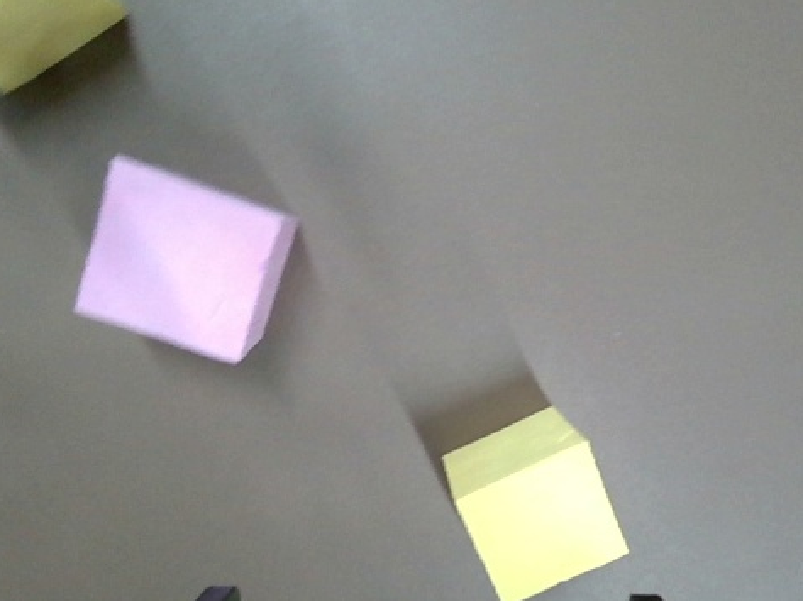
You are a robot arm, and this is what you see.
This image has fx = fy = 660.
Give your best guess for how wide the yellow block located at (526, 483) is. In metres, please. 0.06 m
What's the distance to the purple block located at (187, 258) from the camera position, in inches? 10 in
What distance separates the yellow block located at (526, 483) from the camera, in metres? 0.29 m
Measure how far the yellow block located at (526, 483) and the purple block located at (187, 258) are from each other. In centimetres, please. 16 cm
